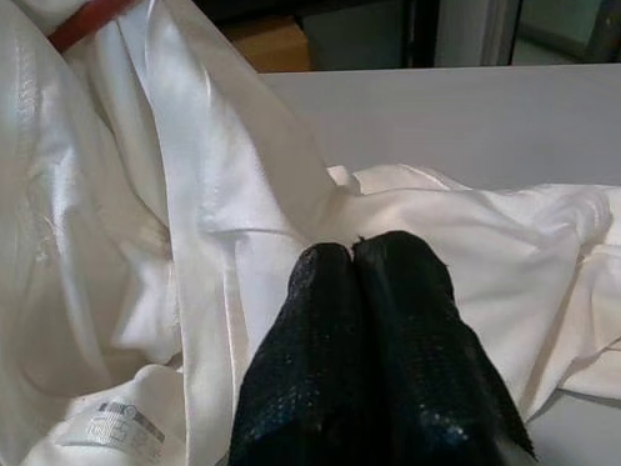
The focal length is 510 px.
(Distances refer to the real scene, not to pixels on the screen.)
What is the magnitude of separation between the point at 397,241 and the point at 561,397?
6.95 inches

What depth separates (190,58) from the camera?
165 millimetres

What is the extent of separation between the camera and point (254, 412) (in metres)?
0.063

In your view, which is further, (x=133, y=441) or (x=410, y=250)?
(x=133, y=441)

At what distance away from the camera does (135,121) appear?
185mm

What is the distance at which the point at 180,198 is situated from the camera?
0.178 metres

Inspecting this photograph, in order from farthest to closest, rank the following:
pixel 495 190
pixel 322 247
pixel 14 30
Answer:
pixel 495 190, pixel 14 30, pixel 322 247

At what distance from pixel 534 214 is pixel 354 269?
23.6cm

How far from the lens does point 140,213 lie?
20.6cm

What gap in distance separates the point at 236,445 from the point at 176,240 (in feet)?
0.414

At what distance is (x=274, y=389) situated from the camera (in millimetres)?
62

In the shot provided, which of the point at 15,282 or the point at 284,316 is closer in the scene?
the point at 284,316

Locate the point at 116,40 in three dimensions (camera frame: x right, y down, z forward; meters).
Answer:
(-0.067, -0.067, 0.171)

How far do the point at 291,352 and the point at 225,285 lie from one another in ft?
0.379

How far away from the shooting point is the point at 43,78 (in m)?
0.174

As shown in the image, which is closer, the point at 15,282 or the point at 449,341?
the point at 449,341

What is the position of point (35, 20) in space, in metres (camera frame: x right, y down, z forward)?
(-0.094, -0.073, 0.169)

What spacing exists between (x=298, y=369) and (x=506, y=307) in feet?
0.685

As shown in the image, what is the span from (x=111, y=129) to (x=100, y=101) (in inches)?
0.45

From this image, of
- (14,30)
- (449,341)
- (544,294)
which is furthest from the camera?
(544,294)

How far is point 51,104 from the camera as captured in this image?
0.583 ft

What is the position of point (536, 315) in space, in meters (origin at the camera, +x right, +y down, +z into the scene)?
(0.107, 0.039, 0.239)

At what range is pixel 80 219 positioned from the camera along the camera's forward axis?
0.630 feet
